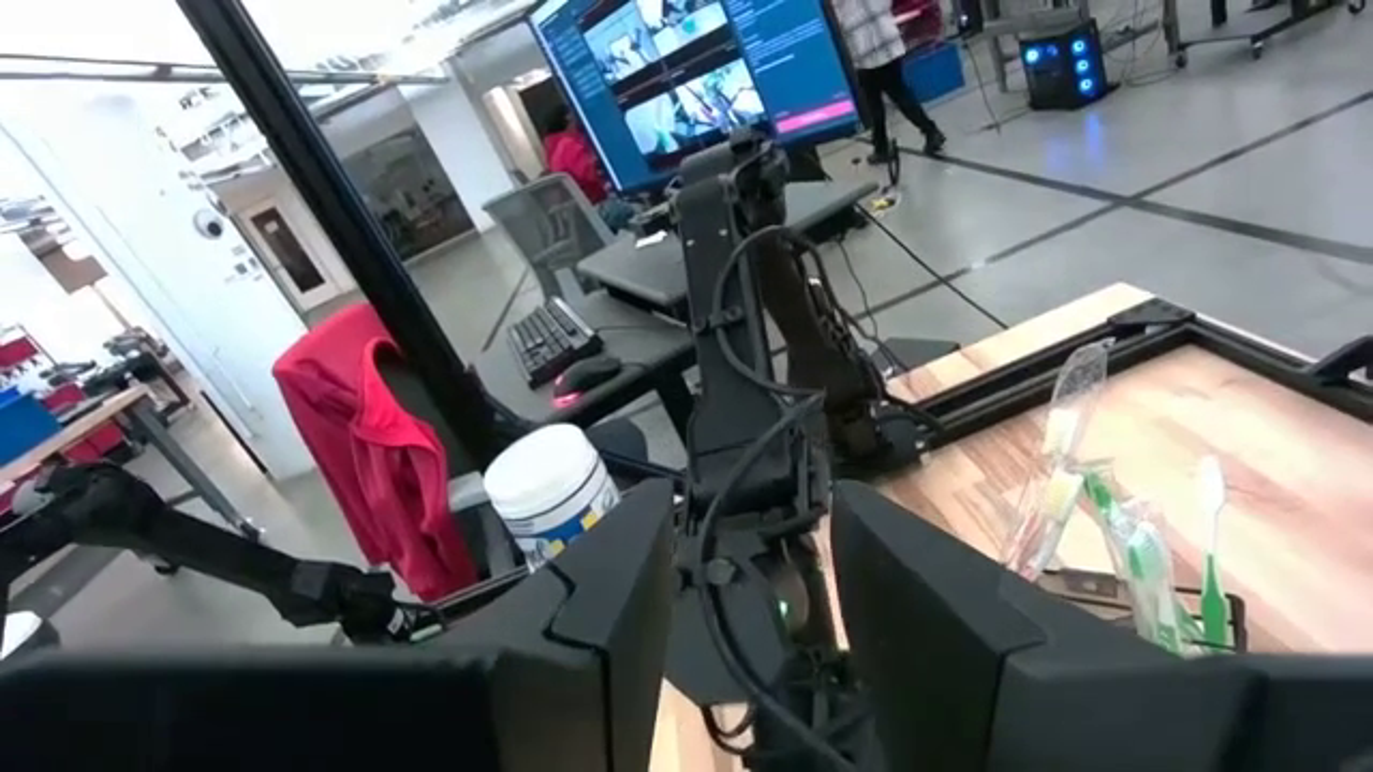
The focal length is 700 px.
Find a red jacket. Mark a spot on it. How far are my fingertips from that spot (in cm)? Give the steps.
Where the fingertips would meet: at (754, 507), depth: about 10.9 cm
Red jacket: at (374, 447), depth: about 132.5 cm
Forward = object depth - fingertip depth = 132.5 - 10.9 = 121.6 cm
Right of the fingertips: about -60.7 cm
Down from the fingertips: about 9.3 cm
Total distance = sqrt(forward^2 + right^2 + down^2) = sqrt(121.6^2 + (-60.7)^2 + 9.3^2) = 136.2 cm
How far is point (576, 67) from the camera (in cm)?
138.7
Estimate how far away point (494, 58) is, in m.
4.958
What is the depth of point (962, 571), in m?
0.073
